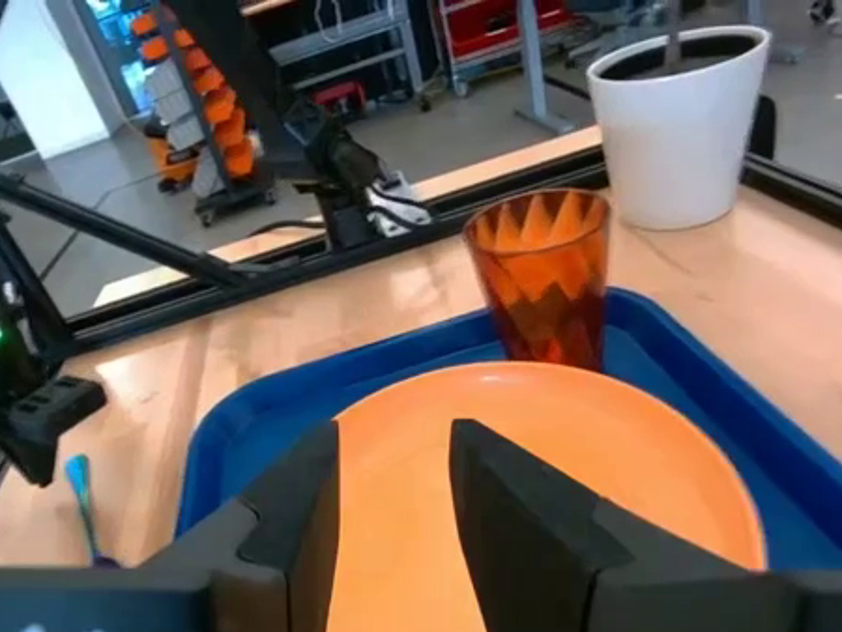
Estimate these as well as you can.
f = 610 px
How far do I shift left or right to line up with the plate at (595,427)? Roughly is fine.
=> Right by 14 cm.
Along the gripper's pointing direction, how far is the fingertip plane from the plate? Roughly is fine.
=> 20 cm.
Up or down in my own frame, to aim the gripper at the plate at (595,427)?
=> Down.
